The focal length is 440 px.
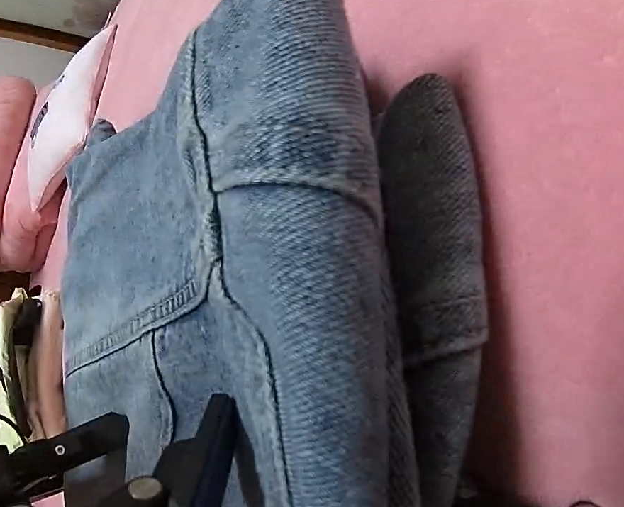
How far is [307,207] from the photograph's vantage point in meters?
0.071

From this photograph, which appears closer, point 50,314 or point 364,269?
point 364,269

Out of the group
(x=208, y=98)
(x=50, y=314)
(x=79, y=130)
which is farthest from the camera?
(x=79, y=130)

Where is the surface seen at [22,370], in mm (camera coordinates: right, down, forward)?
(-433, 166, 531)

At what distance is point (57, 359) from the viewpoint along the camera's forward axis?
22.58 inches

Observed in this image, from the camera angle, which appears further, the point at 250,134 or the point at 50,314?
the point at 50,314

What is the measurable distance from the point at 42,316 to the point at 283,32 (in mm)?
656

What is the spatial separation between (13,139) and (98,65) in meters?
0.465

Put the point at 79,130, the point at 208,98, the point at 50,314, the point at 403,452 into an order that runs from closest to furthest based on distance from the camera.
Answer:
1. the point at 403,452
2. the point at 208,98
3. the point at 50,314
4. the point at 79,130

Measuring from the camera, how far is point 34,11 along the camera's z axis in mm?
1669

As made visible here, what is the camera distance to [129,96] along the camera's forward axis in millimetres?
432

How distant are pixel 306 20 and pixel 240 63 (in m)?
0.016

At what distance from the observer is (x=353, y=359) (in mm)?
66

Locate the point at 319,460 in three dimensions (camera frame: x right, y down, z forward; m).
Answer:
(0.001, 0.032, 0.063)

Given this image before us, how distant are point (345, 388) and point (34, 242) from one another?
1414 mm

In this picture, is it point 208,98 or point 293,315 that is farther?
point 208,98

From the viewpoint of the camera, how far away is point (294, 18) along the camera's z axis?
0.074 meters

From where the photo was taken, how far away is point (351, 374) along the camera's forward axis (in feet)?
0.215

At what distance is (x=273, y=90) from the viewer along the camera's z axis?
74 mm

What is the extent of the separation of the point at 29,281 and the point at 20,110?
2.084 feet

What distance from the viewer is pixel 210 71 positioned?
9.1 centimetres

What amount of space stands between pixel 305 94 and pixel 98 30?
2.469 meters

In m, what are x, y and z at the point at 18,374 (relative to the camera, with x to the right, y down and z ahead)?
(-0.437, 0.171, 0.525)
